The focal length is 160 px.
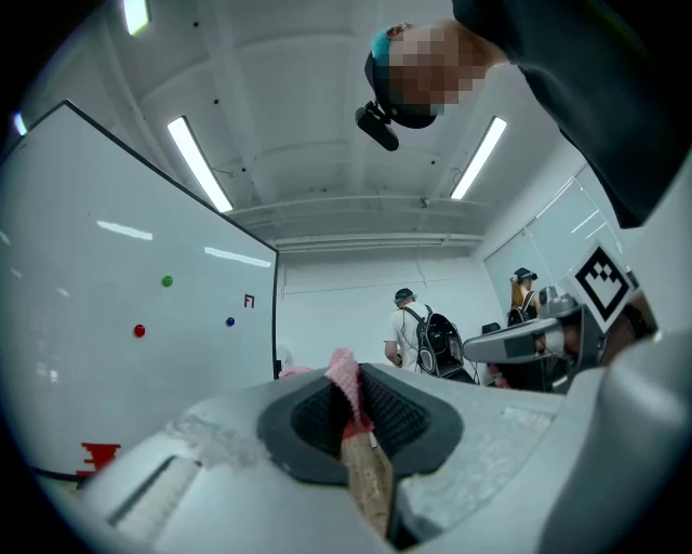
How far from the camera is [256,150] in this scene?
1.836 m

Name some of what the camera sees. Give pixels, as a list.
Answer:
- cloth (344, 372)
- whiteboard (118, 315)

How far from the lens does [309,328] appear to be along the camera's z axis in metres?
2.497

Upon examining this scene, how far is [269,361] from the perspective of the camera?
2.039 feet

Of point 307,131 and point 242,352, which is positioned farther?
point 307,131

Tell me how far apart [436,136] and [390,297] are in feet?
8.707

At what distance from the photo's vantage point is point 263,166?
2.099 m

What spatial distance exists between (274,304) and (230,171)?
2.708 metres

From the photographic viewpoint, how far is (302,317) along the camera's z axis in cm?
256.5

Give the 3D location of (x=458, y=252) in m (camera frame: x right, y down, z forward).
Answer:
(2.333, -0.555, 3.005)

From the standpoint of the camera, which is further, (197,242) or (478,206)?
(478,206)

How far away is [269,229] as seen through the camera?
3.108 metres

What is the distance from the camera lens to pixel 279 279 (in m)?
2.849

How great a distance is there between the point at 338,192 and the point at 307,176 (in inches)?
25.07

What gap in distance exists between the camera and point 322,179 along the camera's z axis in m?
2.523

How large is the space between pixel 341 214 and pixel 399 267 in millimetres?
1522

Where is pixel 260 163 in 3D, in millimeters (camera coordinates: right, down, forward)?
(-1346, -1785, 2043)

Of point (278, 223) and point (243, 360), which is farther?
point (278, 223)
